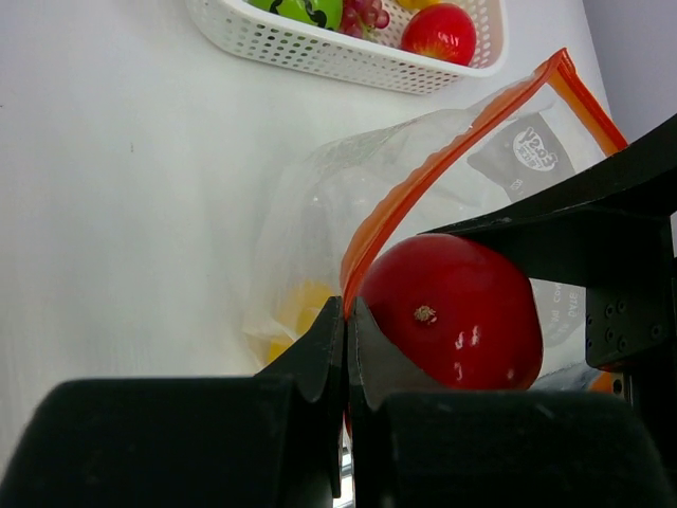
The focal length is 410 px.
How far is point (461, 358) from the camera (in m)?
0.129
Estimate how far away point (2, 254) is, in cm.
27.5
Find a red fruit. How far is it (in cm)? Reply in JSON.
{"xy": [440, 32], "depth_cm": 42.4}
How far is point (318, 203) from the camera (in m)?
0.385
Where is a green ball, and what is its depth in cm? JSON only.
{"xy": [330, 15], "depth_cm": 35.4}
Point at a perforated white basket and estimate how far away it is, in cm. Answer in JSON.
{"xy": [245, 31], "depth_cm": 33.4}
